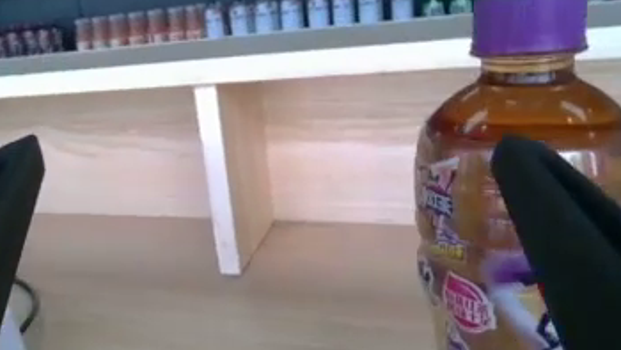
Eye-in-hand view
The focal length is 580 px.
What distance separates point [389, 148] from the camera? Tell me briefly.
46.2 centimetres from the camera.
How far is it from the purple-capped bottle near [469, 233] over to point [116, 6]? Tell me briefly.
Estimated: 221.2 centimetres.
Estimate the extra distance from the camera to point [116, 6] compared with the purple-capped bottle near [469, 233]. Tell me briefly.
196.0 centimetres behind.
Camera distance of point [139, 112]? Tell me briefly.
About 51.2 centimetres.
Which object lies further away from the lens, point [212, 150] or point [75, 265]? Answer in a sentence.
Point [75, 265] is the farther one.
